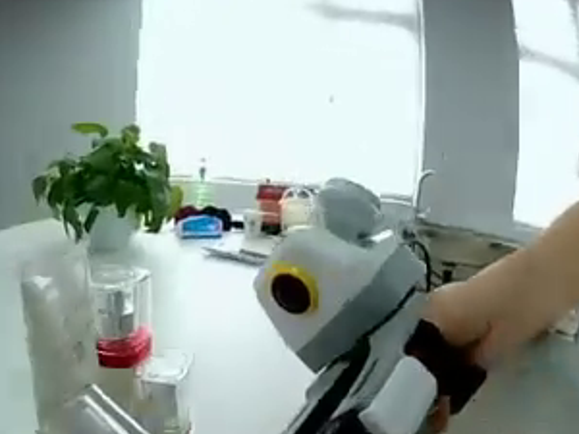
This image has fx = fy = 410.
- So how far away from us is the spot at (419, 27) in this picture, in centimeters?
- ~231.6 cm
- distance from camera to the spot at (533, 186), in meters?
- ~2.325 m
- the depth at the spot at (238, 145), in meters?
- ~2.477 m
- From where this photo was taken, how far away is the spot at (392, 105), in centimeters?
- ~240.8 cm
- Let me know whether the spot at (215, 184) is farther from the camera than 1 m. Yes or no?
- Yes
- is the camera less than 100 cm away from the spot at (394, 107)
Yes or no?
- No
